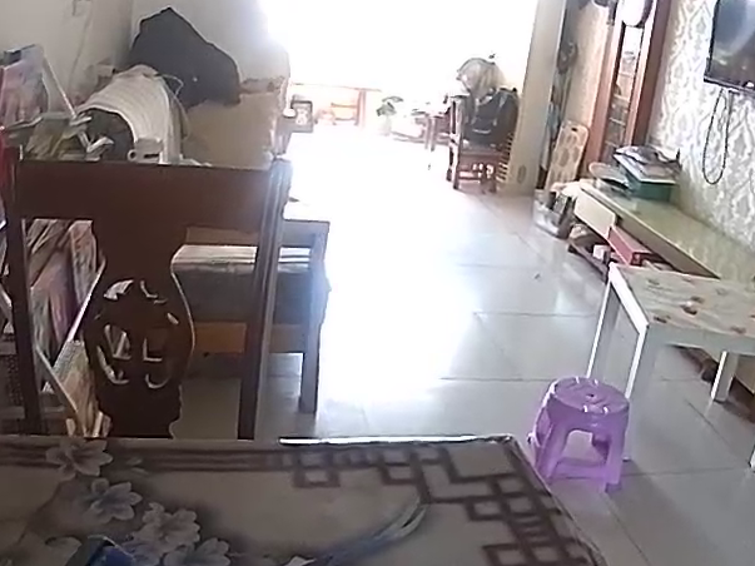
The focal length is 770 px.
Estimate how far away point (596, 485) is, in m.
2.111
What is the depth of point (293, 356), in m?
2.453
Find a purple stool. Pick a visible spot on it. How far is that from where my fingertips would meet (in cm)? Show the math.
Where the fingertips would meet: at (447, 536), depth ≈ 13.1 cm
Purple stool: at (590, 410), depth ≈ 206.6 cm
Forward = object depth - fingertip depth = 206.6 - 13.1 = 193.5 cm
Right of the fingertips ≈ 38.5 cm
Down from the fingertips ≈ 16.8 cm
Distance = √(forward² + right² + down²) = √(193.5² + 38.5² + 16.8²) = 198.0 cm
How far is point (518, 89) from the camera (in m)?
4.985
